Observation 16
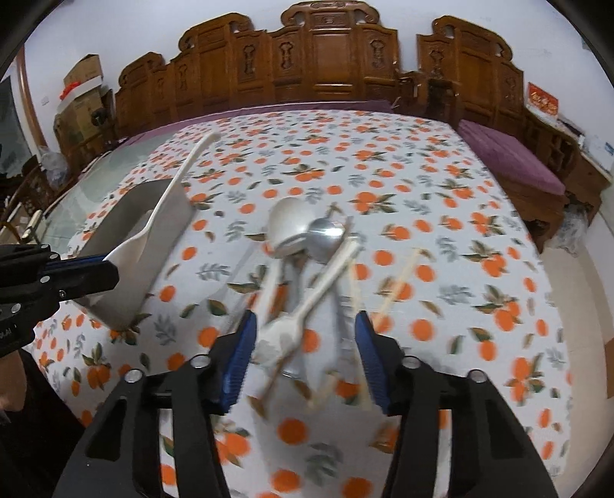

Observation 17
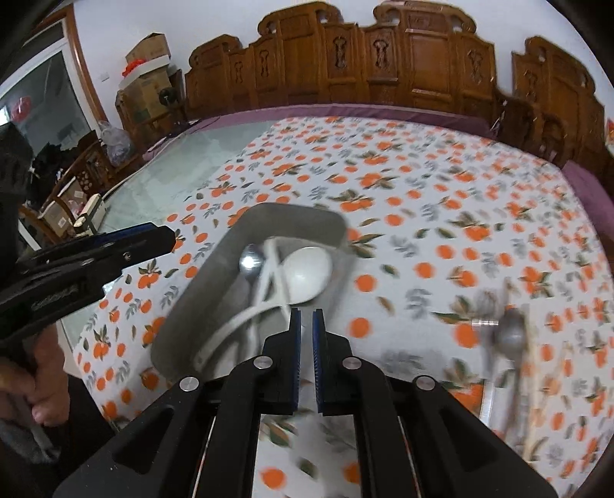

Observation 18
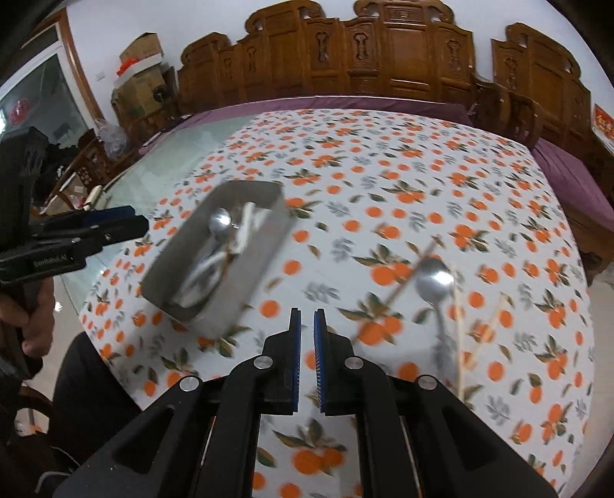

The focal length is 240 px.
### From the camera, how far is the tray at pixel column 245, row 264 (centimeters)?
24.6

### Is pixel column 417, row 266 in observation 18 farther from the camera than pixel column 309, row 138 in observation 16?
nope

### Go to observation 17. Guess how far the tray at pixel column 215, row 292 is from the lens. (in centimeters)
23.8

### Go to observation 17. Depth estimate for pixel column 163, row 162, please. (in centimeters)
65.5

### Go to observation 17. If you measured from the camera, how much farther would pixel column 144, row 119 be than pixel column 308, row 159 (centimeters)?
87.2

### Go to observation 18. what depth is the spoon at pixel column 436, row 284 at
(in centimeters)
22.1

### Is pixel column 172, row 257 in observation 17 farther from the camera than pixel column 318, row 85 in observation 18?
nope

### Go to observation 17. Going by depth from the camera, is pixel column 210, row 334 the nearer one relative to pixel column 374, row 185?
yep

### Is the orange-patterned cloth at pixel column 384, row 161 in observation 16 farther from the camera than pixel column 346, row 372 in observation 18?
yep

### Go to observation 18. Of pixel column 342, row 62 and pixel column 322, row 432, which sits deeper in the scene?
pixel column 342, row 62

